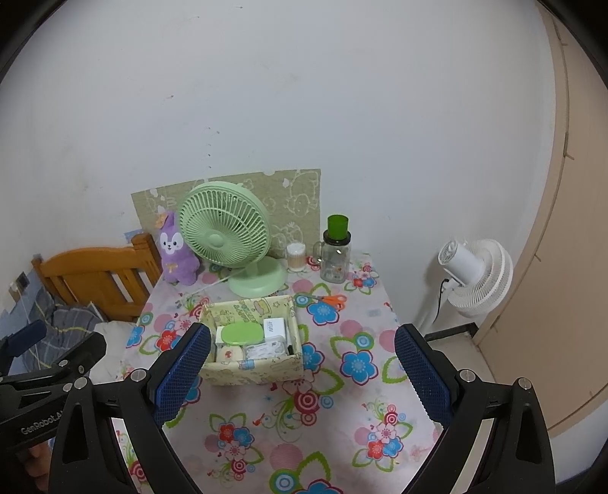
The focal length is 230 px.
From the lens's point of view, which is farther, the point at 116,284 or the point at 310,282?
the point at 116,284

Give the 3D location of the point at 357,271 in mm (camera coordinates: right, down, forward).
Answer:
(164, 34, 691)

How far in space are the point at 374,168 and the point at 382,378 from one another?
54.0 centimetres

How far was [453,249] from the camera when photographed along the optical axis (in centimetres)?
63.1

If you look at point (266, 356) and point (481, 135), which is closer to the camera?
point (266, 356)

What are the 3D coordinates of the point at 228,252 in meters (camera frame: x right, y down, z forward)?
(-0.157, -0.016, 0.484)

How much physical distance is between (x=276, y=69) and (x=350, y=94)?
0.195m

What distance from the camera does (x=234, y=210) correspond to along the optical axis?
1.386ft

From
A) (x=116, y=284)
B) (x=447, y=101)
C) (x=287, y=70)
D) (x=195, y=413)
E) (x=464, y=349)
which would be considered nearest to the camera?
(x=195, y=413)

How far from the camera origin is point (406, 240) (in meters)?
0.764

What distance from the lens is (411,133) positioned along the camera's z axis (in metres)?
0.545

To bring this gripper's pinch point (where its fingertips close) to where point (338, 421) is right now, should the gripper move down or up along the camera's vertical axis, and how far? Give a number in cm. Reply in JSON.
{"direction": "down", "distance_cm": 25.8}

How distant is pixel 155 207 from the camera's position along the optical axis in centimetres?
61.9

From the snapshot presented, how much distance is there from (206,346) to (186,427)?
404 millimetres

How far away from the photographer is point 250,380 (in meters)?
0.398

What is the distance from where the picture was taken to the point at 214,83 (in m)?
0.432

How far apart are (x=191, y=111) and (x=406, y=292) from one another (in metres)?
1.008

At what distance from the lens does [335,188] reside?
0.642 meters

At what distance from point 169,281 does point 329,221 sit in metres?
0.521

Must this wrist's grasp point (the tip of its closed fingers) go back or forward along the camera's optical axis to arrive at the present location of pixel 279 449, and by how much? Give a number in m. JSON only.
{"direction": "forward", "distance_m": 0.181}

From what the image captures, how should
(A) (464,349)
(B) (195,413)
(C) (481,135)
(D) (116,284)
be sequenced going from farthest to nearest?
(A) (464,349), (D) (116,284), (C) (481,135), (B) (195,413)

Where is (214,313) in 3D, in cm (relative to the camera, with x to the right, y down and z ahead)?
(-19.4, 11.8, 48.2)

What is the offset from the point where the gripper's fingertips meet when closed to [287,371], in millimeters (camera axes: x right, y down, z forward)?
(-27, 164, 261)

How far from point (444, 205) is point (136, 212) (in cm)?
104.0

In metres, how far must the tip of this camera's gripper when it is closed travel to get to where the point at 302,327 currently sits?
0.423

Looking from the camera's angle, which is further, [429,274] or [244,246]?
[429,274]

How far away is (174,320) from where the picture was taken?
0.550 m
